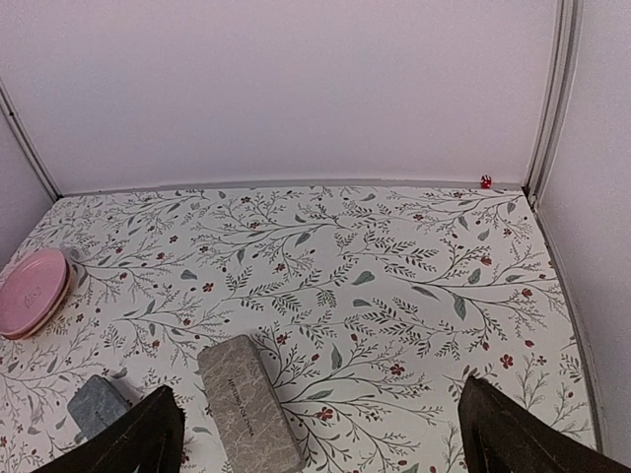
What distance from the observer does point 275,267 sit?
1.532 feet

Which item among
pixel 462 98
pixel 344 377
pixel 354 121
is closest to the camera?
pixel 344 377

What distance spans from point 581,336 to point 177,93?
0.730m

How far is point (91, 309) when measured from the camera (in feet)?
1.468

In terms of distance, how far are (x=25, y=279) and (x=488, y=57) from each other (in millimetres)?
910

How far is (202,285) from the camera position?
45.9 centimetres

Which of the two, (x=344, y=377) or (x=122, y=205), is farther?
(x=122, y=205)

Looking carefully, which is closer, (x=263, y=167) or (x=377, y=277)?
(x=377, y=277)

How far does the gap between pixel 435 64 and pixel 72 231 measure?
78.6cm

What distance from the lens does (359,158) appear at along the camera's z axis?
1.910 feet

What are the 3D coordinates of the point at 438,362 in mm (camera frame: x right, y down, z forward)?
(133, 140, 335)

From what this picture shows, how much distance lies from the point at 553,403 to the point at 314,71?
0.552m

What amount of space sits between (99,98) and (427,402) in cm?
76.8

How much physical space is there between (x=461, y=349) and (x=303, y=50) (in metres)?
0.465

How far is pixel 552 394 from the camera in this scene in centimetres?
27.6

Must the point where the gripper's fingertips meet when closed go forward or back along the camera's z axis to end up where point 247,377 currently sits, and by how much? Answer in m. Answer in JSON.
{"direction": "forward", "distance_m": 0.223}

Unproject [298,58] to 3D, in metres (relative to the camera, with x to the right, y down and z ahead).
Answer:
(-0.029, -0.272, 0.472)

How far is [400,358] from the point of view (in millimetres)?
347

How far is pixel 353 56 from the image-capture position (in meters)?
0.457

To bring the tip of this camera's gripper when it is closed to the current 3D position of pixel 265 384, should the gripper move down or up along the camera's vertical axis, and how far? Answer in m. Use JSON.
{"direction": "down", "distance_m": 0.097}

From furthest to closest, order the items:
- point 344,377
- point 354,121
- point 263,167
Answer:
point 263,167 → point 354,121 → point 344,377

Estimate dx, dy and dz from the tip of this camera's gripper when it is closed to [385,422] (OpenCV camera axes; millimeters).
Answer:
(68, 136, 205)

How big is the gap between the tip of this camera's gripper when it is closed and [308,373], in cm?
27.4

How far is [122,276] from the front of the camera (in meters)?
0.492

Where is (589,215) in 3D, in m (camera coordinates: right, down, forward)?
(0.377, -0.027, 0.360)

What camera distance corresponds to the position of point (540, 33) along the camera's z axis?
36.3 cm
